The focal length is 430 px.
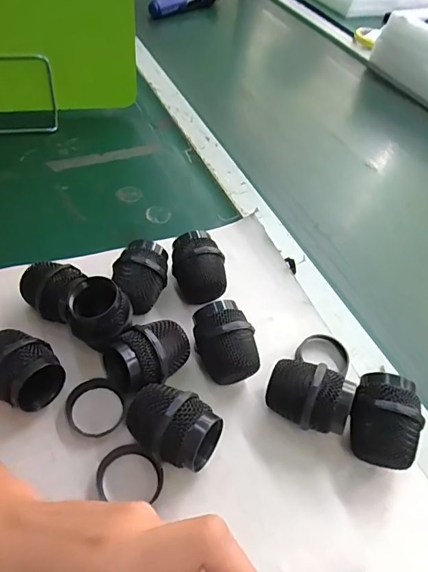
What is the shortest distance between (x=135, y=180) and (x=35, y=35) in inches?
6.97

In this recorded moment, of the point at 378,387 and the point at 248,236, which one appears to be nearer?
the point at 378,387

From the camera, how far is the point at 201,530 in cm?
16.4

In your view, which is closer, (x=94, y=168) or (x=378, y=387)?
(x=378, y=387)

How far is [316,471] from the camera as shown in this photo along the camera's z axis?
32.0 cm

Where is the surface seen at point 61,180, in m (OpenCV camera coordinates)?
(-0.181, -0.125, 0.499)

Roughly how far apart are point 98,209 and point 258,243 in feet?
0.588

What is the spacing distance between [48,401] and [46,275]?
0.326 ft

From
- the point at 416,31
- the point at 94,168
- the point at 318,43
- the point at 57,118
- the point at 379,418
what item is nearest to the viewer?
the point at 379,418

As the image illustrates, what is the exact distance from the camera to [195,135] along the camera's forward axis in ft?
1.940

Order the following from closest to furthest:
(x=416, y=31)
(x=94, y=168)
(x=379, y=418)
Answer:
(x=379, y=418) < (x=94, y=168) < (x=416, y=31)

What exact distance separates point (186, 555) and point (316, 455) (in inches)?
7.48

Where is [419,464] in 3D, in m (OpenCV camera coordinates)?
(0.149, 0.129, 0.326)

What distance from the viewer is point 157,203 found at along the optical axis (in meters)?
0.492

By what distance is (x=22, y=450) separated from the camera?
29.8cm

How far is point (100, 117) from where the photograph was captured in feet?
1.958

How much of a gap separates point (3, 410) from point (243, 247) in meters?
0.264

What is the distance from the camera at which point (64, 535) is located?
18.2cm

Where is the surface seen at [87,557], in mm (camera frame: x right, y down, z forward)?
(-49, 104, 166)

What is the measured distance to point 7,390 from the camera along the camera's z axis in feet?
0.957

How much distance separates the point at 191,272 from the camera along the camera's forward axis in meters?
0.385

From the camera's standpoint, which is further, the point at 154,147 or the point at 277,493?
the point at 154,147

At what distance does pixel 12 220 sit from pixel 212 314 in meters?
0.261
